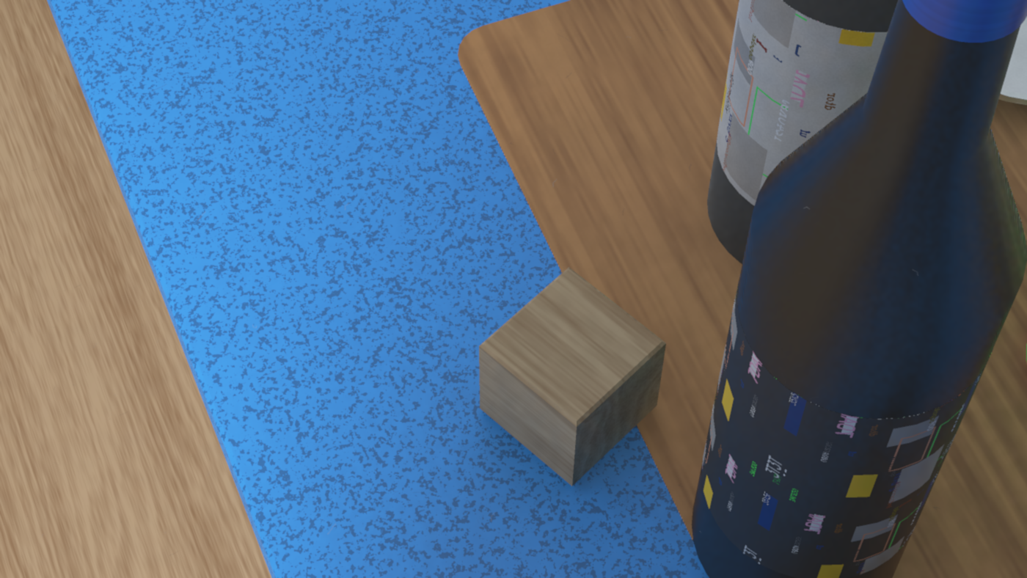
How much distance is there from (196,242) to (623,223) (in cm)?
17.2

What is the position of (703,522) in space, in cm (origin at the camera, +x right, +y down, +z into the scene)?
(6.6, 8.2, 63.1)

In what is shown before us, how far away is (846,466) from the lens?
0.535 m

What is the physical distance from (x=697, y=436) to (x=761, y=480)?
11.4cm

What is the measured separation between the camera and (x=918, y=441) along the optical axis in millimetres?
528

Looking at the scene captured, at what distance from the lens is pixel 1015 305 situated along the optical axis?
2.332 feet

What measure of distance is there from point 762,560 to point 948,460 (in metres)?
0.109

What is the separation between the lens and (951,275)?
1.538 feet

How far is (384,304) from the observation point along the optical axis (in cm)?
71.0

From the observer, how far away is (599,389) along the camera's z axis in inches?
24.95

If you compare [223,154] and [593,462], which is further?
[223,154]

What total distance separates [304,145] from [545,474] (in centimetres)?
18.2

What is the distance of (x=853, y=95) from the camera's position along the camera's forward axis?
617 mm

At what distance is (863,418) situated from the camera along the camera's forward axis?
20.12 inches

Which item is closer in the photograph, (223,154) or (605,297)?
(605,297)

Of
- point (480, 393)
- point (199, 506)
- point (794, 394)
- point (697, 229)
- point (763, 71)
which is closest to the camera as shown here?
point (794, 394)

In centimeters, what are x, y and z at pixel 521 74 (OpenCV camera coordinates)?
(0.3, -9.2, 77.4)
